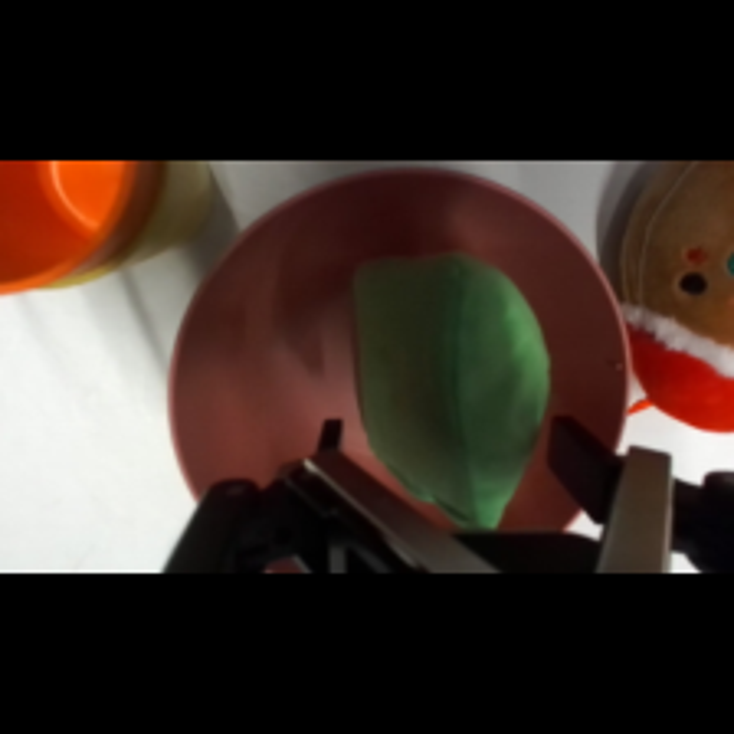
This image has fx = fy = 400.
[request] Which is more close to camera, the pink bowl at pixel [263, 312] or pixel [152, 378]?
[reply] The pink bowl at pixel [263, 312].
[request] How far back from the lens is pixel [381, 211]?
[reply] 15.2 cm.
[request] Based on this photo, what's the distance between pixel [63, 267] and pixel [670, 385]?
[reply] 22.5 cm.
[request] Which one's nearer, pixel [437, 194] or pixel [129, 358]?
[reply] Pixel [437, 194].
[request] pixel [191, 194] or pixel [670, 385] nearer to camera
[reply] Pixel [191, 194].
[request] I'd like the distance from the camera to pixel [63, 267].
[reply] 9.3 cm.
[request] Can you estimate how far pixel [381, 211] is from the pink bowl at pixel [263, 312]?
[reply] 6.5 cm.
